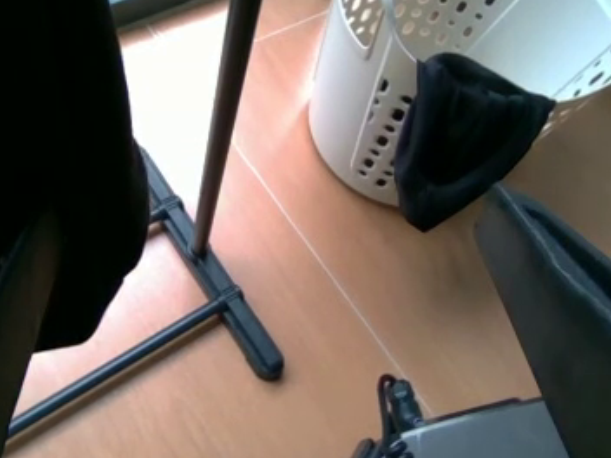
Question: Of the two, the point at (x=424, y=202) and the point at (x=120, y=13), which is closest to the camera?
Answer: In the depth comparison of the point at (x=424, y=202) and the point at (x=120, y=13), the closer one is the point at (x=424, y=202).

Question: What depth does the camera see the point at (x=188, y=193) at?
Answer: The point at (x=188, y=193) sits 88.6 cm from the camera.

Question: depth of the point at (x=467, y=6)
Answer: The distance from the camera to the point at (x=467, y=6) comes out to 98.5 cm.

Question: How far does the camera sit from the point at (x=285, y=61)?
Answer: The point at (x=285, y=61) lies at roughly 112.8 cm from the camera.

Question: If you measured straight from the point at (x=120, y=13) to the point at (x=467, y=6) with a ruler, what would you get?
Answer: The point at (x=120, y=13) and the point at (x=467, y=6) are 59.5 cm apart.

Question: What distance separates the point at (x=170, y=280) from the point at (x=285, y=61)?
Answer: The point at (x=170, y=280) and the point at (x=285, y=61) sit about 53.8 cm from each other.

